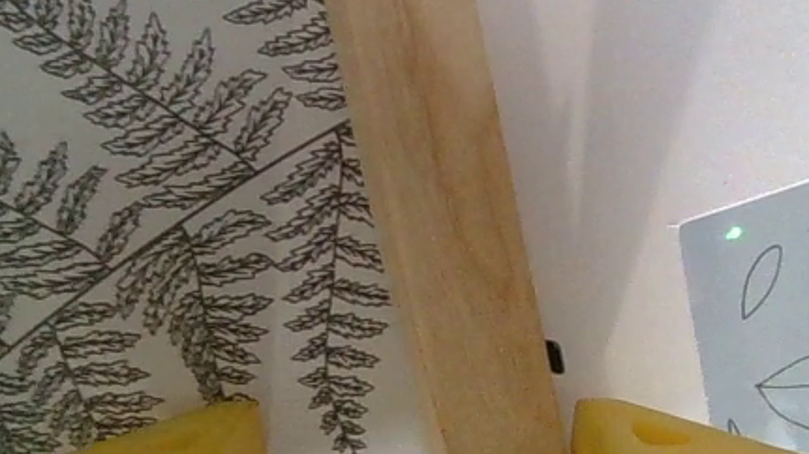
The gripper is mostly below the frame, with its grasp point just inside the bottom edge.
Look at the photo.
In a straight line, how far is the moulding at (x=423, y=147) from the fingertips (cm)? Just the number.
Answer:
4
